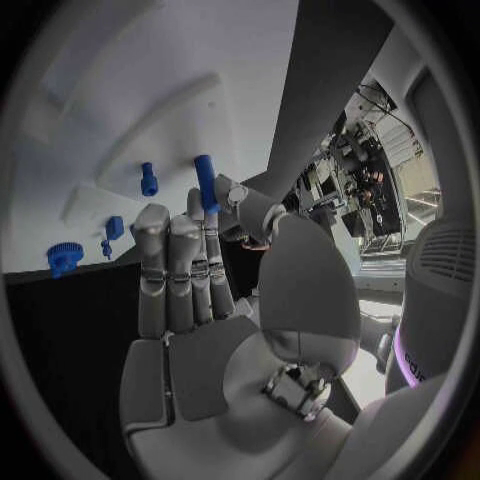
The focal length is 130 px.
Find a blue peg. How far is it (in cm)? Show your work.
Location: (205, 182)
Edge pixels: (201, 155), (213, 213)
Size in pixels = √((213 − 201)² + (213 − 155)²) = 59 px
Real size ≈ 4.7 cm
Distance from the camera = focal length × real size ÷ size in pixels = 130 × 4.7 ÷ 59 = 10.4 cm
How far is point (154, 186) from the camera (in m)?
0.087
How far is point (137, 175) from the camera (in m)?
0.092
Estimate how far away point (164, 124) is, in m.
0.067
